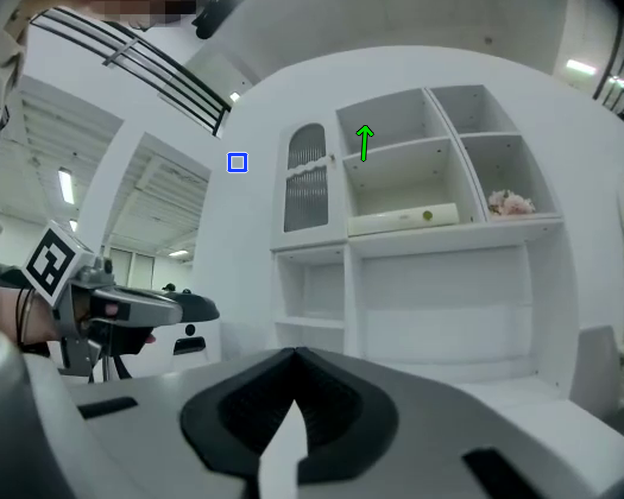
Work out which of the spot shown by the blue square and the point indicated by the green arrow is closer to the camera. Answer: The point indicated by the green arrow
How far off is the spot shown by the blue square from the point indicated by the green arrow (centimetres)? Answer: 115.0 cm
